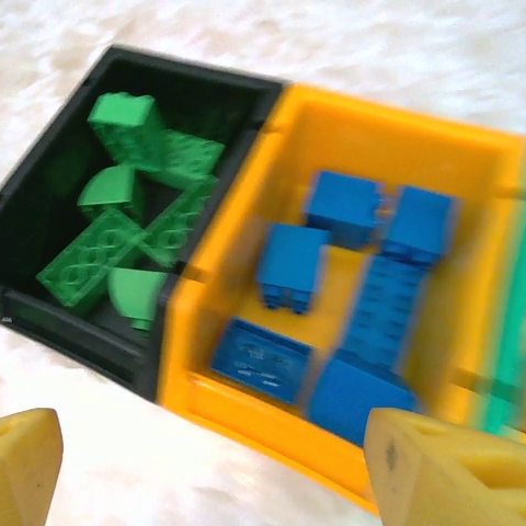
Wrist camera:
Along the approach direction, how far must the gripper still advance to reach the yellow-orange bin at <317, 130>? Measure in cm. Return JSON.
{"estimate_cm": 18.3}
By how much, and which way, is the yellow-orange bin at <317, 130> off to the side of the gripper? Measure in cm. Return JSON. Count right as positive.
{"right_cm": 6.0}
